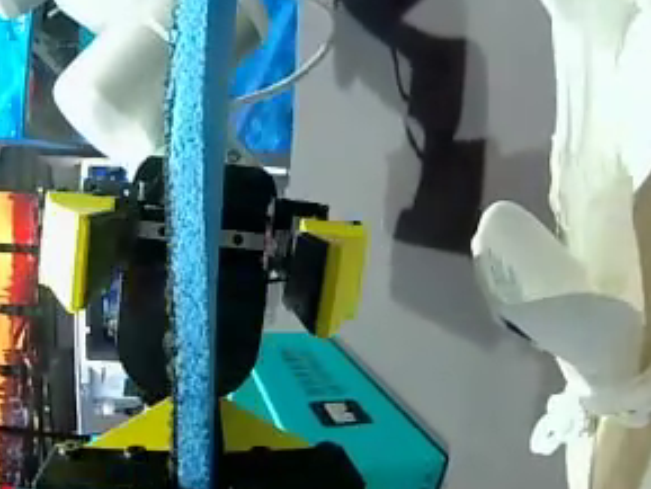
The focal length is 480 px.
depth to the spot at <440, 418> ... 0.431 m
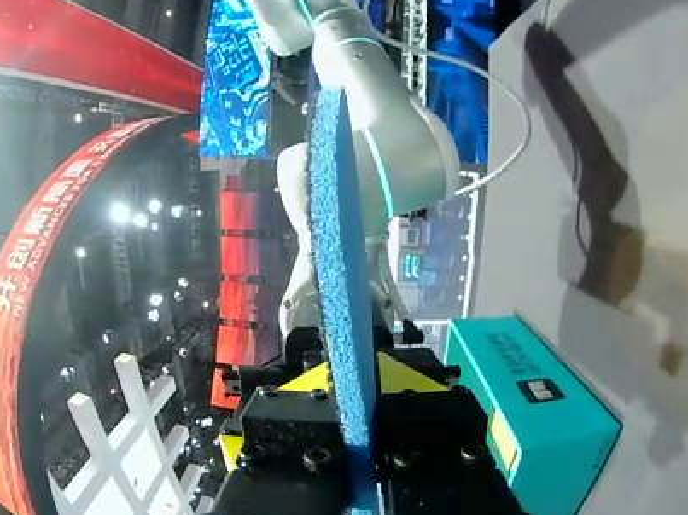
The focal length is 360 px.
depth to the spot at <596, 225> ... 0.391 m
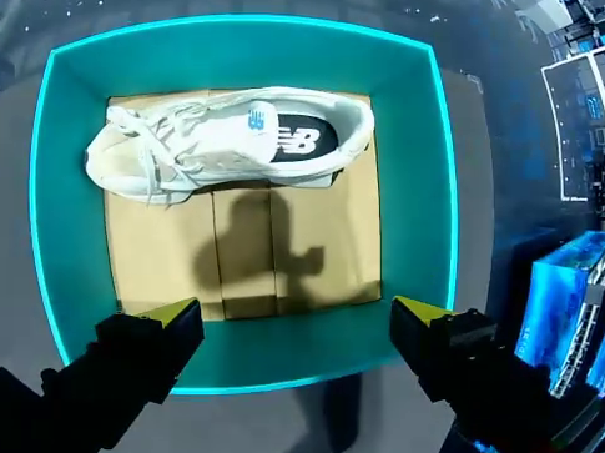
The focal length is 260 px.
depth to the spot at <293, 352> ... 0.236 m
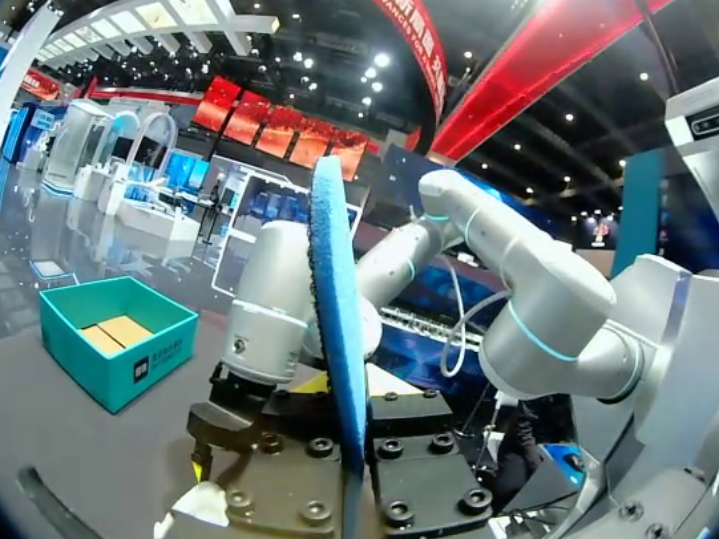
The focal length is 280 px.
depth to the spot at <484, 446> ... 1.296 m
